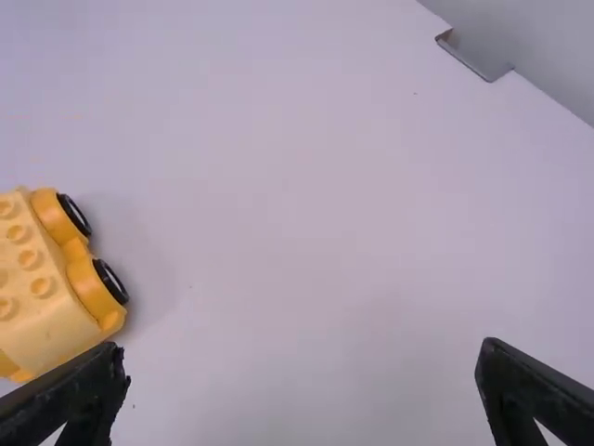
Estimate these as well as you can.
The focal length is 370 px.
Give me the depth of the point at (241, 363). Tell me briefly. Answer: From the lens, the point at (241, 363) is about 0.184 m away.
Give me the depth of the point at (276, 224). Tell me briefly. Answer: From the lens, the point at (276, 224) is about 0.222 m away.
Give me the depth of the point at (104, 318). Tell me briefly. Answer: From the lens, the point at (104, 318) is about 0.172 m away.
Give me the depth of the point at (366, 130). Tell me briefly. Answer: From the lens, the point at (366, 130) is about 0.261 m away.
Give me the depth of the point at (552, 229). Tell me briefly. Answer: From the lens, the point at (552, 229) is about 0.231 m away.
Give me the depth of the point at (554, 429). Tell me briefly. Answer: From the lens, the point at (554, 429) is about 0.067 m away.
